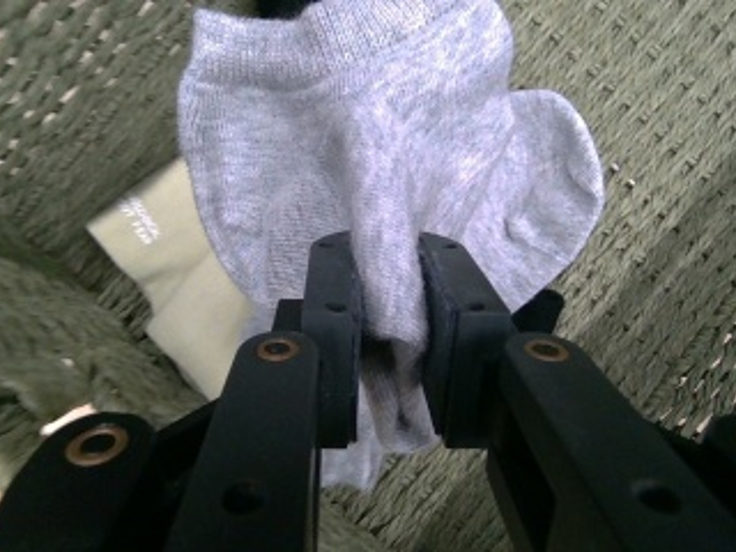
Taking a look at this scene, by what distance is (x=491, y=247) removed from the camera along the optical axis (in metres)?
0.176

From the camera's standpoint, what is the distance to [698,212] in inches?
8.66

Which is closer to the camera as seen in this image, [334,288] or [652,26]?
[334,288]

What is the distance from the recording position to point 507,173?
6.79 inches

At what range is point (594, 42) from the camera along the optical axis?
8.56 inches

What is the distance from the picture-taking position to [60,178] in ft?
0.649

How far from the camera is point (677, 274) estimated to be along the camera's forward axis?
21.9 cm

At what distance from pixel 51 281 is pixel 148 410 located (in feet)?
0.226

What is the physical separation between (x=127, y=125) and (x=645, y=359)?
23.9 centimetres

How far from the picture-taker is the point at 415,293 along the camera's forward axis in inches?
3.77

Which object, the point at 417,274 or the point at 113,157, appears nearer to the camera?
the point at 417,274

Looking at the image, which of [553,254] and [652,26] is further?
[652,26]

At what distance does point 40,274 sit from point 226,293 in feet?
0.221

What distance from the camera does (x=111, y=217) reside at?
7.10 inches

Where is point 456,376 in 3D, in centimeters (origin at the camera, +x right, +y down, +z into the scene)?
(1.5, 1.7, 8.5)

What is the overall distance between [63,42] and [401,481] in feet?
0.665

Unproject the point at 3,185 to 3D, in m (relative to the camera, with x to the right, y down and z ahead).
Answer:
(-0.133, -0.033, 0.176)

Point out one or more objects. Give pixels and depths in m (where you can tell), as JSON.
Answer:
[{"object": "grey sock", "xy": [380, 139]}, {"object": "beige sock", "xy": [178, 288], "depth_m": 0.174}]
